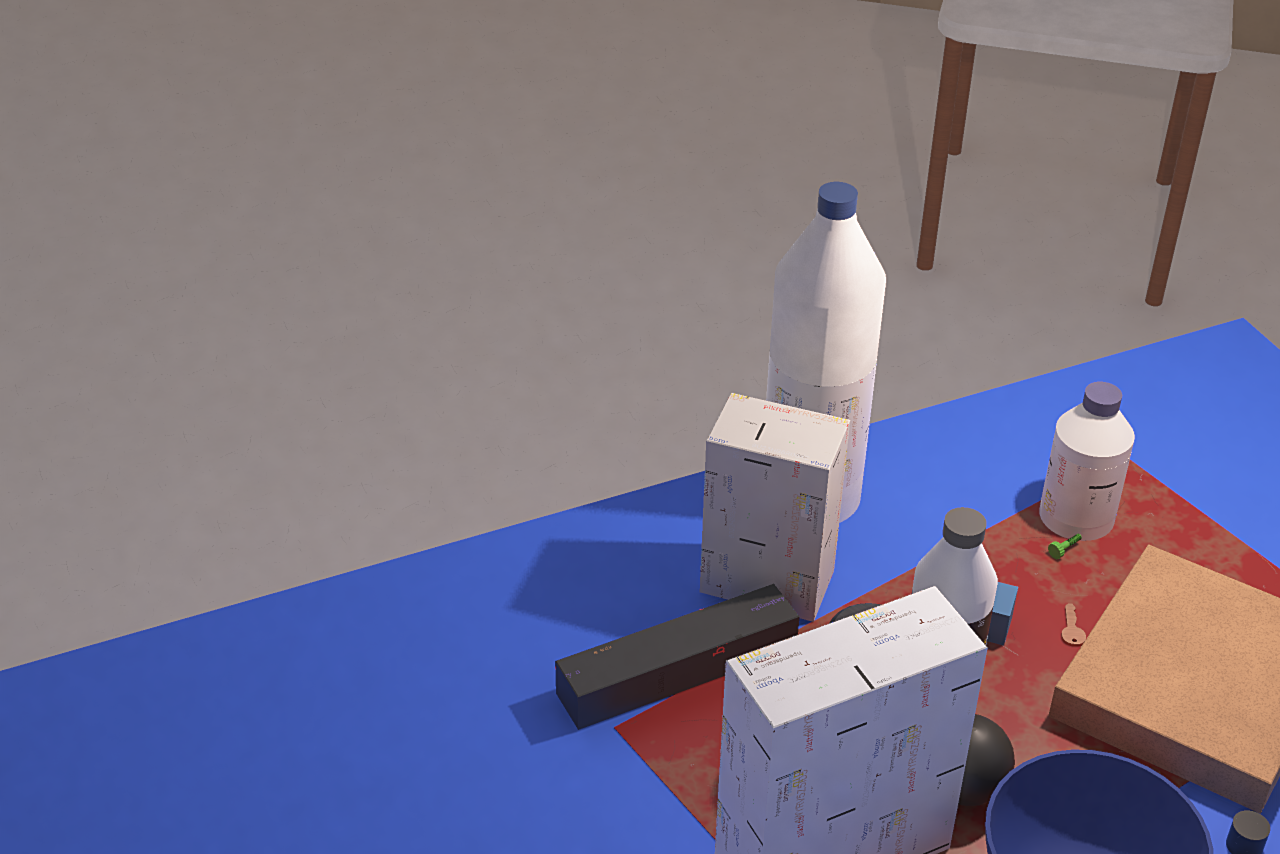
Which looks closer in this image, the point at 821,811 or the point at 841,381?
the point at 821,811

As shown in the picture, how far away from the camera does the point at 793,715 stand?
1153 mm

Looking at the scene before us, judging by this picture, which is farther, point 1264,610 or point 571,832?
point 1264,610

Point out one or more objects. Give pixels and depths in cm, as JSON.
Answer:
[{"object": "key", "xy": [1072, 629], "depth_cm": 149.8}]

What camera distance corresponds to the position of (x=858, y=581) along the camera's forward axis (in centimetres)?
154.4

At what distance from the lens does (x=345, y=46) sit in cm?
370.6

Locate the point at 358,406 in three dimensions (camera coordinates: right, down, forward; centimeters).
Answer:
(-43.0, -3.1, 284.2)

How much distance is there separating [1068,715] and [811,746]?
32.6 cm

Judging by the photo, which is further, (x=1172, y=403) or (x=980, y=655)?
(x=1172, y=403)

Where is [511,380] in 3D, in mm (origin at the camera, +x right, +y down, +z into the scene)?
(-200, -72, 2895)

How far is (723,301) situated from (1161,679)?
1713mm

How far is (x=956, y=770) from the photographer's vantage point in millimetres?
1274

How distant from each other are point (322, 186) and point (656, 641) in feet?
6.738

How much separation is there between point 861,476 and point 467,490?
1193mm

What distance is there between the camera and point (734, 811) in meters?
1.254

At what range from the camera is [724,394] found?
9.428 feet

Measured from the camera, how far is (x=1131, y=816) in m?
1.325

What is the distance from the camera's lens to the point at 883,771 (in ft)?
4.044
